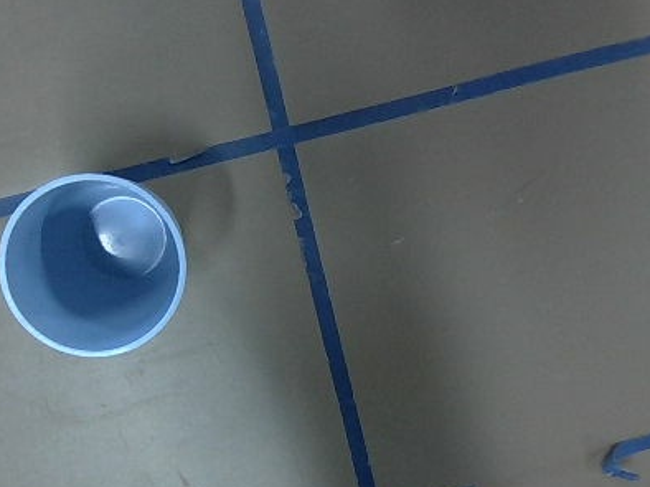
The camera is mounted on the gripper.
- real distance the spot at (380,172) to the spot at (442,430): 0.16m.
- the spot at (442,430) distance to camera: 0.47m.
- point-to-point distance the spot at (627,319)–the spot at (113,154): 0.32m.
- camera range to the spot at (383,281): 0.45m.
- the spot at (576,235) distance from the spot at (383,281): 0.12m.
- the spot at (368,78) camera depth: 0.44m.
